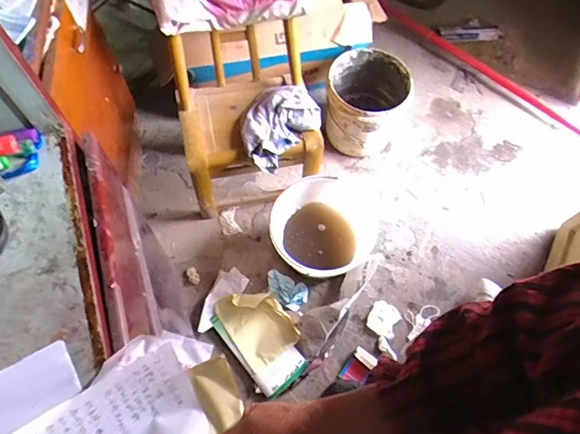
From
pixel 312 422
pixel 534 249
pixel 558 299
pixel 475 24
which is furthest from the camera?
pixel 475 24

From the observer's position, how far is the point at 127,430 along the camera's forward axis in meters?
0.45

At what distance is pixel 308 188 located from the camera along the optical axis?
122.6 centimetres

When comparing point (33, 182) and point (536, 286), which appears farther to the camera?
point (33, 182)

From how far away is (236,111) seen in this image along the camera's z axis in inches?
46.51

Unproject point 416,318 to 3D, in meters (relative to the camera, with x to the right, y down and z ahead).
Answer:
(0.359, 0.290, 1.236)

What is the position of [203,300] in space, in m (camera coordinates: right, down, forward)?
(-0.250, 0.240, 1.247)

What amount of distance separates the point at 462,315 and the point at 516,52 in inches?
58.78

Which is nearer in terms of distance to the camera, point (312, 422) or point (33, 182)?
point (312, 422)

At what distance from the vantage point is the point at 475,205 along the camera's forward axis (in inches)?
57.55

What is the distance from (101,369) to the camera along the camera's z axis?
481mm

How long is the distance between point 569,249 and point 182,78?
3.918ft

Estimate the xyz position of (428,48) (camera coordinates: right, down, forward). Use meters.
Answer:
(0.504, -0.613, 1.582)

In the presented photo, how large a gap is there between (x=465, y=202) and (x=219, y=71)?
90.0cm

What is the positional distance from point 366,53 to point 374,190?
41.3 centimetres

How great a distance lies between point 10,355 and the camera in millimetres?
491

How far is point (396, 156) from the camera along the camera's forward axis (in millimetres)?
1438

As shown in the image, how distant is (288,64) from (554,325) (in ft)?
3.29

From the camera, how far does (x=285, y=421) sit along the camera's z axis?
41.8cm

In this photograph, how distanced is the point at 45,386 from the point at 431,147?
1.27m

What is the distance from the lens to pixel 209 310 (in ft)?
4.04

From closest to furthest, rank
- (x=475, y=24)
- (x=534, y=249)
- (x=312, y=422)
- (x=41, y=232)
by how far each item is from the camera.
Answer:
(x=312, y=422), (x=41, y=232), (x=534, y=249), (x=475, y=24)

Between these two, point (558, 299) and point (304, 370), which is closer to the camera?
point (558, 299)
